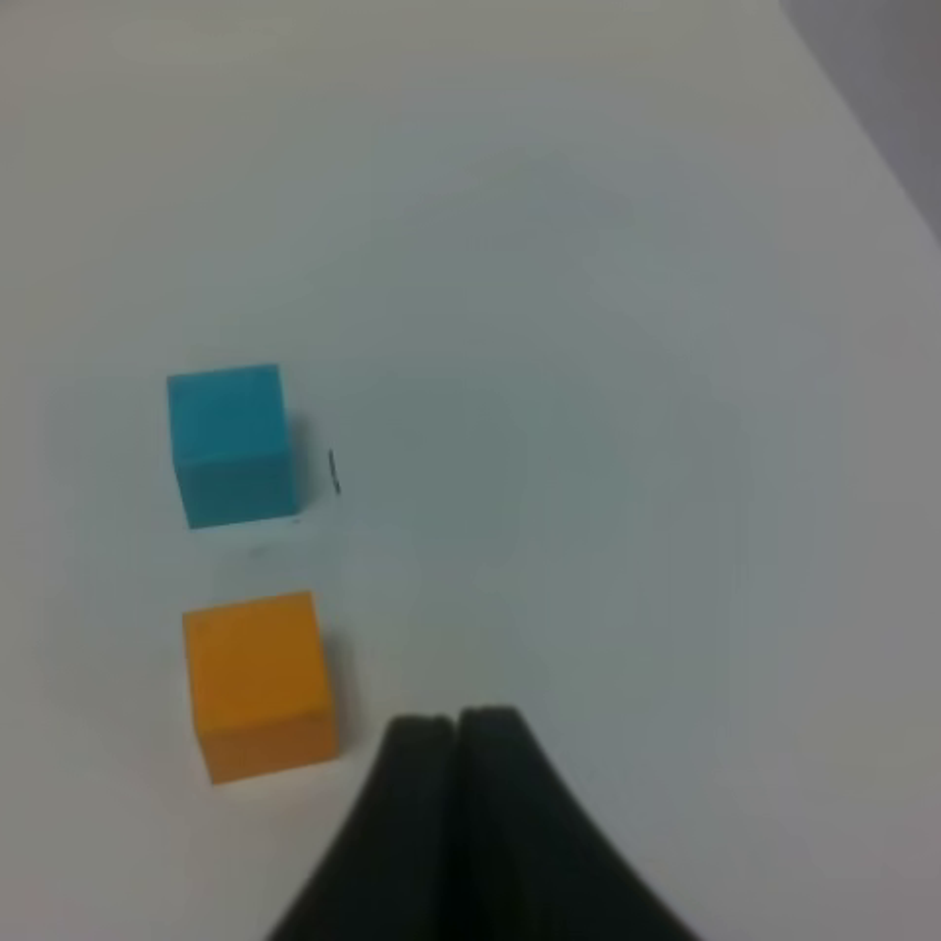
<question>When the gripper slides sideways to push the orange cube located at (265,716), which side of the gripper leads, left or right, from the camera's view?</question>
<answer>left</answer>
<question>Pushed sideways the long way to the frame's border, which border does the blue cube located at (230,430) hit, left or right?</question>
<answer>right</answer>
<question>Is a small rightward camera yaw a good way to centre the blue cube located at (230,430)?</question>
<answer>no</answer>
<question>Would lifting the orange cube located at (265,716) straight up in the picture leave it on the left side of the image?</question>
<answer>yes</answer>
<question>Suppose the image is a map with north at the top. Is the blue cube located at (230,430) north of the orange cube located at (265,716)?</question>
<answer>yes</answer>
